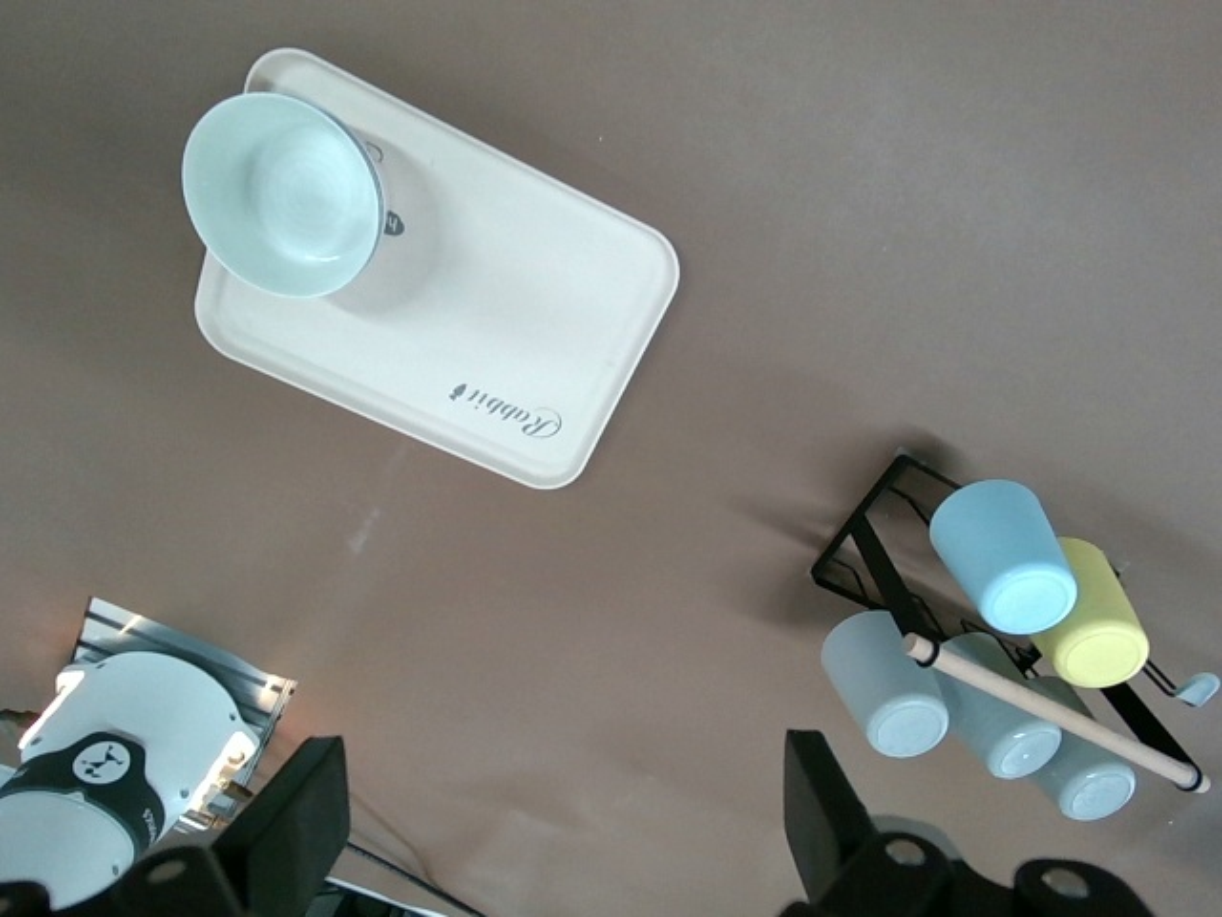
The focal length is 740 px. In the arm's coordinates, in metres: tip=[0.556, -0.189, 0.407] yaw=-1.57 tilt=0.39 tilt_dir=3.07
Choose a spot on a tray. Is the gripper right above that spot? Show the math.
Tray: pixel (489, 335)
Going straight down, the gripper lands at: (616, 289)
Gap right in the image ≈ -0.093 m
Gap up in the image ≈ -0.033 m
Image right, in the arm's axes = (cos(yaw), sin(yaw)) = (cos(-1.57), sin(-1.57)) = (0.001, -1.000)
Image up, in the arm's axes = (-sin(yaw), cos(yaw)) = (1.000, 0.001)
Move = gap right × image right + gap up × image up = -0.093 × (0.001, -1.000) + (-0.033) × (1.000, 0.001) = (-0.033, 0.093) m
Target = tip + move = (0.556, -0.189) + (-0.033, 0.093) = (0.523, -0.096) m
Length of the move = √((-0.033)² + 0.093²) = 0.099 m
Lined up (within 0.02 m)? 0.099 ≥ 0.02, so no
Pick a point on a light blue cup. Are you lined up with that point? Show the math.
Light blue cup: pixel (990, 533)
Going straight down, the gripper lands at: (616, 289)
Gap right in the image ≈ 0.238 m
Gap up in the image ≈ -0.125 m
Image right, in the arm's axes = (cos(yaw), sin(yaw)) = (cos(-1.57), sin(-1.57)) = (0.001, -1.000)
Image up, in the arm's axes = (-sin(yaw), cos(yaw)) = (1.000, 0.001)
Move = gap right × image right + gap up × image up = 0.238 × (0.001, -1.000) + (-0.125) × (1.000, 0.001) = (-0.125, -0.238) m
Target = tip + move = (0.556, -0.189) + (-0.125, -0.238) = (0.431, -0.427) m
Length of the move = √((-0.125)² + (-0.238)²) = 0.269 m
Lined up (within 0.02 m)? 0.269 ≥ 0.02, so no
